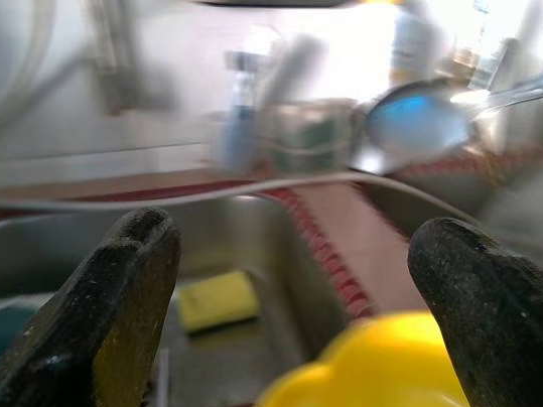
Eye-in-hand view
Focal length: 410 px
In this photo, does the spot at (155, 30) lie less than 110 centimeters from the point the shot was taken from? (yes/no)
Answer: yes
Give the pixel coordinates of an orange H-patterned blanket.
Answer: can't see any orange H-patterned blanket
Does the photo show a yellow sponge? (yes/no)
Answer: yes
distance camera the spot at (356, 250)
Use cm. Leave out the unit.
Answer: 36.5
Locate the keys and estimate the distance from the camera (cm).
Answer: not in the image
